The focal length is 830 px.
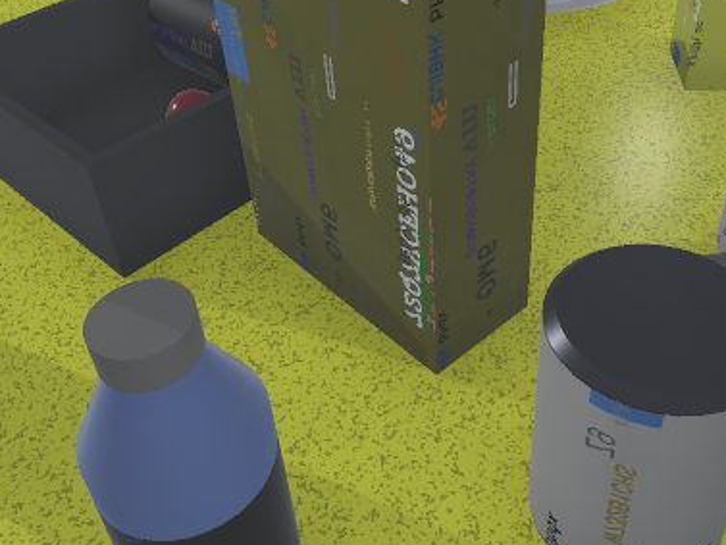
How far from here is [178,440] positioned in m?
0.233

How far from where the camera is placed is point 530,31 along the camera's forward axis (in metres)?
0.315

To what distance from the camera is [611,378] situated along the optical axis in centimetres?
24.9

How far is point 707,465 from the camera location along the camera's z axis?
0.853 feet

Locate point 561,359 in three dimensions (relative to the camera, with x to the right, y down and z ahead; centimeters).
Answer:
(6.2, 2.6, 26.1)

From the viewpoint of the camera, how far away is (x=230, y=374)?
9.73 inches

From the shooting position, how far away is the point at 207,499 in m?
0.239

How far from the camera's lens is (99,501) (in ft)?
0.805

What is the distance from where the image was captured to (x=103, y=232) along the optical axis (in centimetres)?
44.9

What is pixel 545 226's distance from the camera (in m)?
0.470
